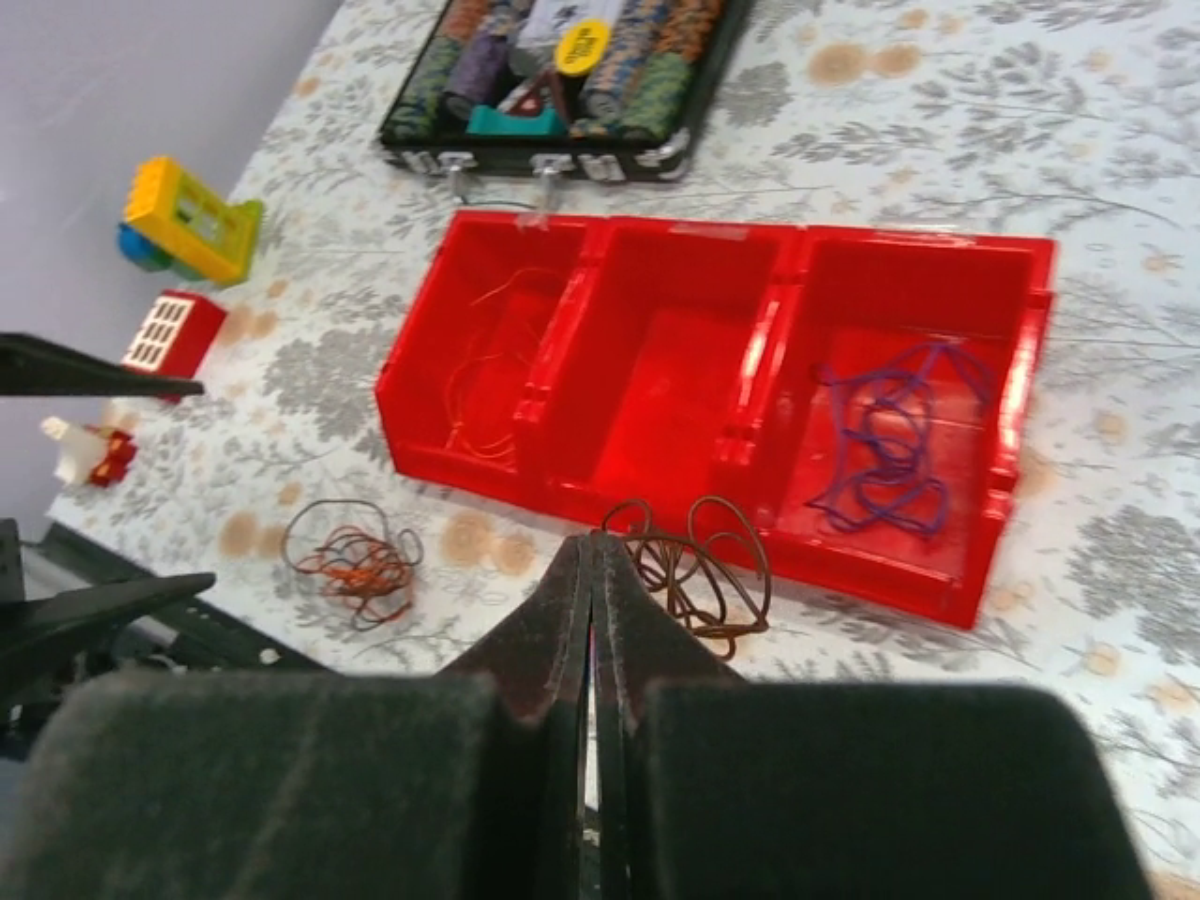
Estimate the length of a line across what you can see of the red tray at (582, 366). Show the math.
Physical size: about 17.1 cm
Edges: (671, 530), (755, 226)
Apparent size = sqrt((755 - 671)^2 + (530 - 226)^2) = 315 px
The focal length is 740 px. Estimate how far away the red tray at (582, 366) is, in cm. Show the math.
Distance from the camera = focal length * physical size / apparent size = 740 * 17.1 / 315 = 40.2 cm
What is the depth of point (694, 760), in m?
0.032
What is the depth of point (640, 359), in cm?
49.1
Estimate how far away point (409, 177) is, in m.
0.666
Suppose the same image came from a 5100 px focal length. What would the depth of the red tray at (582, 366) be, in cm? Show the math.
Distance from the camera = focal length * physical size / apparent size = 5100 * 17.1 / 315 = 276.9 cm
